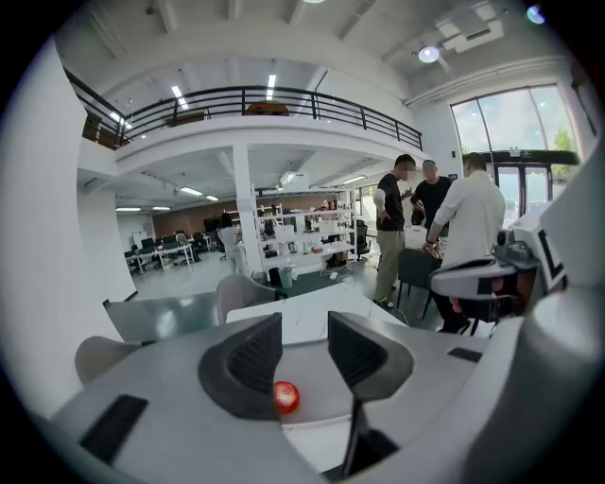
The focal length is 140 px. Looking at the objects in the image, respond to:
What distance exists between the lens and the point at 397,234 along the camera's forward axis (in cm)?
137.0

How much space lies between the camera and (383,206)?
1259 millimetres

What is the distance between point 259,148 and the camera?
2.13 metres

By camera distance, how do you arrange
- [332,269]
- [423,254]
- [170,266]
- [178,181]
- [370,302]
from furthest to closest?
[170,266] > [178,181] > [332,269] > [423,254] > [370,302]

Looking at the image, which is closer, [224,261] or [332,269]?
[332,269]

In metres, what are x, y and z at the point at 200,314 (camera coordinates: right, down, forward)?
(-1.556, 1.099, 1.775)

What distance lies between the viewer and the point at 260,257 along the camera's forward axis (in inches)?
93.25

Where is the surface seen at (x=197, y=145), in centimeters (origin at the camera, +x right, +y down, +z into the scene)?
(-164.4, -153.0, 165.8)

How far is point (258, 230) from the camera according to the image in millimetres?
2307

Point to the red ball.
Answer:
(285, 397)

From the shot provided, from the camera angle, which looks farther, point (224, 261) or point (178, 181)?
point (224, 261)

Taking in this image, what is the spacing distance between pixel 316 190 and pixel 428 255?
78.66 inches

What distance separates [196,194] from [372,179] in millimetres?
6622

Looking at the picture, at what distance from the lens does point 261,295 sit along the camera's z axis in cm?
106.7

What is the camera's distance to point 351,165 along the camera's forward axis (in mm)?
4115

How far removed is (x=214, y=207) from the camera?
5312 millimetres

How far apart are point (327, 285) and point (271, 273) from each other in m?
0.94

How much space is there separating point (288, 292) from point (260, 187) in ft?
15.57
